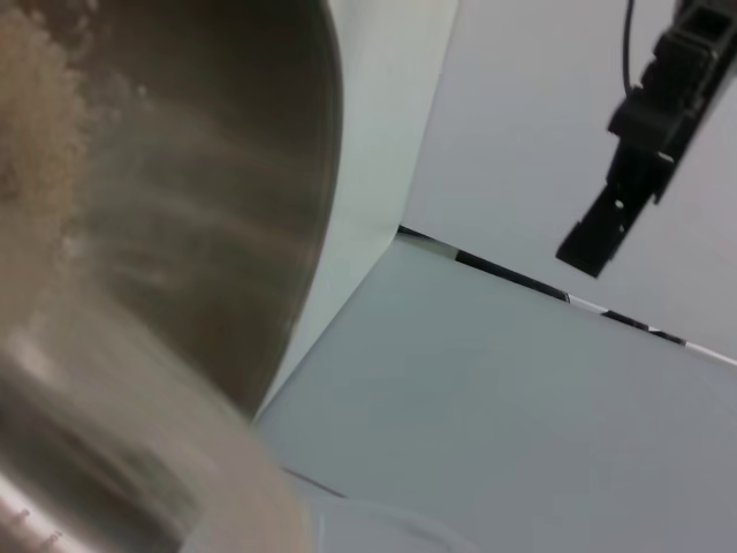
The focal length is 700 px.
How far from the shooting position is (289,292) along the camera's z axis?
287 millimetres

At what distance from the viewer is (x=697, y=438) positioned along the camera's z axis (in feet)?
2.358

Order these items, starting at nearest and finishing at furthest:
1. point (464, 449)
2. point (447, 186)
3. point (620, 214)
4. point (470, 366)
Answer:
point (620, 214) → point (464, 449) → point (470, 366) → point (447, 186)

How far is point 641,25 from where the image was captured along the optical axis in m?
0.695

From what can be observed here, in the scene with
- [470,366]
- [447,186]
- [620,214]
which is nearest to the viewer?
[620,214]

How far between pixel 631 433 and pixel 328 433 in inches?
12.15

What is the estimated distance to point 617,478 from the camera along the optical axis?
2.151 ft

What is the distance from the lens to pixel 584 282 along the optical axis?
2.786ft

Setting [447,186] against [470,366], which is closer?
[470,366]

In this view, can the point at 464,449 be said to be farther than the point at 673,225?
No

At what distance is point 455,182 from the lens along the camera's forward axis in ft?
2.818

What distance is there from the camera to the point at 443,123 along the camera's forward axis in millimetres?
829

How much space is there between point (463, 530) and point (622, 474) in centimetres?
18.0

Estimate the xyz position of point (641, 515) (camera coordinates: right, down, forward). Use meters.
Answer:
(0.236, 0.211, 0.625)

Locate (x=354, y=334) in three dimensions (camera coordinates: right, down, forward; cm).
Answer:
(-2.4, 6.1, 75.4)

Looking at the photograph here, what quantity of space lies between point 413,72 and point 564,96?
0.177 metres

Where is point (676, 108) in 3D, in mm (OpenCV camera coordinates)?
(104, -58, 243)

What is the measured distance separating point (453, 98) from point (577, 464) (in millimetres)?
424

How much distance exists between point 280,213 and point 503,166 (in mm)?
582

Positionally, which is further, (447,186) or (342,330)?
(447,186)

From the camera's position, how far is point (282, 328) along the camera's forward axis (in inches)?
11.33

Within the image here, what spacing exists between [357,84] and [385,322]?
0.311m

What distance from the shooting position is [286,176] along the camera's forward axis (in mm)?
276
